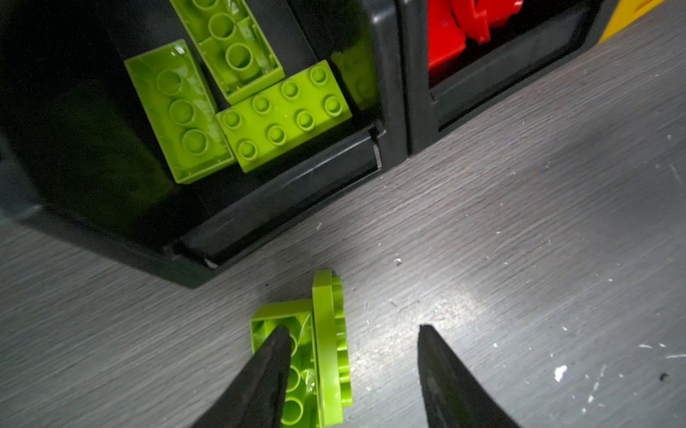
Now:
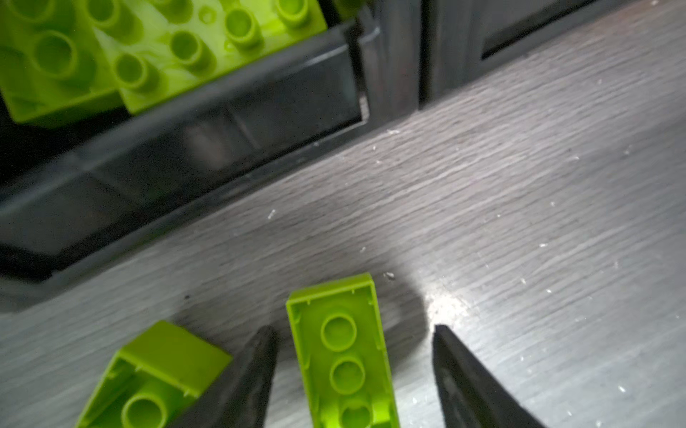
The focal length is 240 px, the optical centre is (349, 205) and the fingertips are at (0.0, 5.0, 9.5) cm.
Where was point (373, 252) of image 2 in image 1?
[386, 245]
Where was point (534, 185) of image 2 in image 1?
[488, 193]
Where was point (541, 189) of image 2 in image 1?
[493, 195]
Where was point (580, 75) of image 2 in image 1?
[510, 120]
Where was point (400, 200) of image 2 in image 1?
[401, 210]
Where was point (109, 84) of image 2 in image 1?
[224, 155]
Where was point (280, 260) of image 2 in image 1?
[326, 256]
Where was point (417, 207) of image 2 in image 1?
[412, 213]
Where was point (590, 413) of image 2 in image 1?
[544, 347]
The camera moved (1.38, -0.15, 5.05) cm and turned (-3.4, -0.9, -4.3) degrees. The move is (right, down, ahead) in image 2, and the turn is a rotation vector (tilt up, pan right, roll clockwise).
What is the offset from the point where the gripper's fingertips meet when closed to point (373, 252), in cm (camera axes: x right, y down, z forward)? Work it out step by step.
Match in image 1: (386, 245)
Lens distortion: small
With the camera's turn undone = (386, 245) rotated by (3.4, 0.9, 4.3) degrees = (387, 233)
Disparity in y = 233 - 252 = -19 px
Pixels from centre = 233 - 205 = 28 px
Depth = (focal length × move down - pixels from centre × move ahead) / disparity = (240 × (-0.15) - 28 × 5.05) / (-19) = (-36 - 141.4) / (-19) = -177.4 / (-19) = 9.3 cm
Right of the camera = (x - centre x) × depth / focal length = (373 - 349) × 9.3 / 240 = 0.9 cm
Down from the camera = (y - centre y) × depth / focal length = (252 - 205) × 9.3 / 240 = 1.8 cm
Offset = (right, down, depth) - fingertips = (0.9, 1.8, 9.3) - (0.0, 5.0, 9.5) = (0.9, -3.2, -0.2) cm
Would closing now pinch that exact spot? no
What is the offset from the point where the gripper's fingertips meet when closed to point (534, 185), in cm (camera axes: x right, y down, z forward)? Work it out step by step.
Match in image 1: (488, 193)
Lens distortion: small
With the camera's turn undone = (488, 193) rotated by (3.4, 0.9, 4.3) degrees = (495, 189)
Disparity in x = 495 - 534 = -39 px
Pixels from centre = 495 - 349 = 146 px
Depth = (focal length × move right - pixels from centre × move ahead) / disparity = (240 × 1.38 - 146 × 5.05) / (-39) = (331.2 - 737.3) / (-39) = -406.1 / (-39) = 10.4 cm
Right of the camera = (x - centre x) × depth / focal length = (534 - 349) × 10.4 / 240 = 8.0 cm
Down from the camera = (y - centre y) × depth / focal length = (185 - 205) × 10.4 / 240 = -0.9 cm
Offset = (right, down, depth) - fingertips = (8.0, -0.9, 10.4) - (0.0, 5.0, 9.5) = (8.0, -5.9, 0.9) cm
Would closing now pinch that exact spot? no
